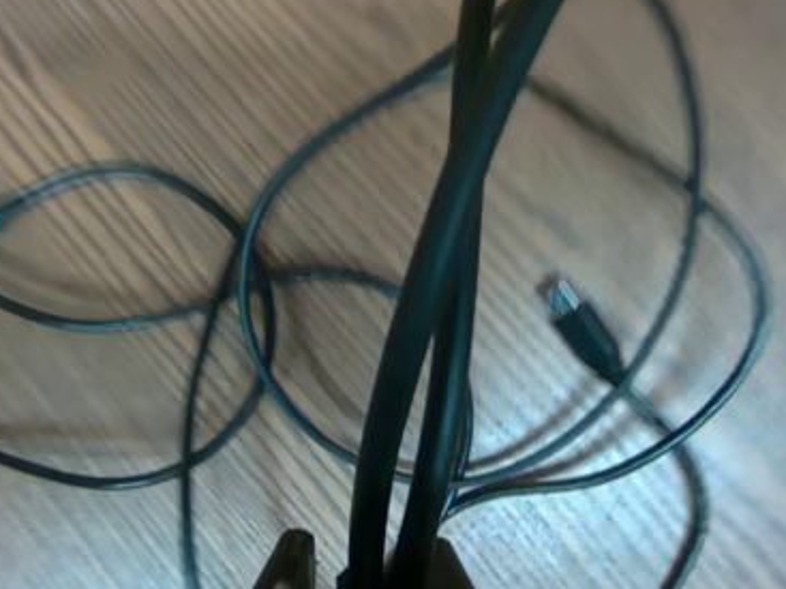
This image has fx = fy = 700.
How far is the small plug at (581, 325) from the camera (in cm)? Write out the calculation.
True size: about 4.8 cm
Endpoints: (548, 280), (618, 377)
Apparent size = sqrt((618 - 548)^2 + (377 - 280)^2) = 120 px
Depth = focal length * true size / apparent size = 700 * 4.8 / 120 = 28.0 cm
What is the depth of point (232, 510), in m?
0.285
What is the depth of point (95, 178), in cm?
28.6
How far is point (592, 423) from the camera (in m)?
0.279
